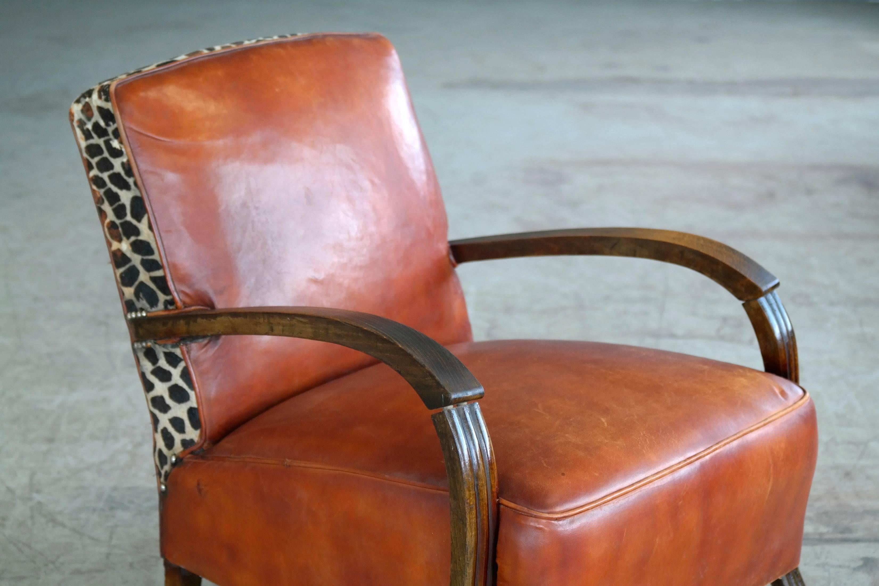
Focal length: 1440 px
The leather back cushion at [290, 207] appears at a camera distance of 7 feet.
